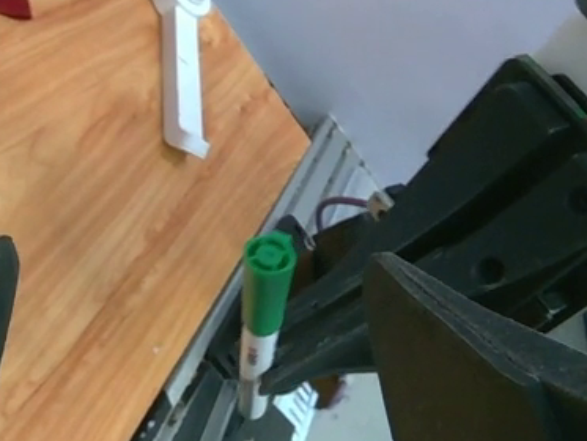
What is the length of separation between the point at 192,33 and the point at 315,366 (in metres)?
0.460

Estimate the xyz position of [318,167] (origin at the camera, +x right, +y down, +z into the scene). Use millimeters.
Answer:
(25, -59, 760)

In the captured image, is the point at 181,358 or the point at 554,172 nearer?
the point at 554,172

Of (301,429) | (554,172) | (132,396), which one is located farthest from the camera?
(301,429)

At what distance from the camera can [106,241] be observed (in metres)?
0.469

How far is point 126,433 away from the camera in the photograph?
42.9 cm

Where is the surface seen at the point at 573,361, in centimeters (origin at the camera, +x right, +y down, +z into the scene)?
(3.5, 1.8, 9.4)

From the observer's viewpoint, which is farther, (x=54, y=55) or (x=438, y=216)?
(x=54, y=55)

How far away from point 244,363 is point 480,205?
0.291 feet

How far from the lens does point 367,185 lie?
2.778ft

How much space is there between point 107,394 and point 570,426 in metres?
0.392

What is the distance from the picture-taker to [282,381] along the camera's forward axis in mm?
226

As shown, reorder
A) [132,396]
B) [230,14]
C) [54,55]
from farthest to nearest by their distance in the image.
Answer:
[230,14] → [54,55] → [132,396]

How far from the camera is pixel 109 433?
41.8 cm

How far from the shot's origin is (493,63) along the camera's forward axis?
753mm

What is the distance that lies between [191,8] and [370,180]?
33.5 cm

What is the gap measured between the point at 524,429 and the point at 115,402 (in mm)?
385

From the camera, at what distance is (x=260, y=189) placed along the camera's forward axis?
0.652 m

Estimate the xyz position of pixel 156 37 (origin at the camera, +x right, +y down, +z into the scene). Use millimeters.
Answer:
(-127, -169, 607)

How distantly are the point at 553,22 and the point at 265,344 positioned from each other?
2.053ft

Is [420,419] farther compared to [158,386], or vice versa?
[158,386]

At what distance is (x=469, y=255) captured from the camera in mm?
218

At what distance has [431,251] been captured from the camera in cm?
23.1
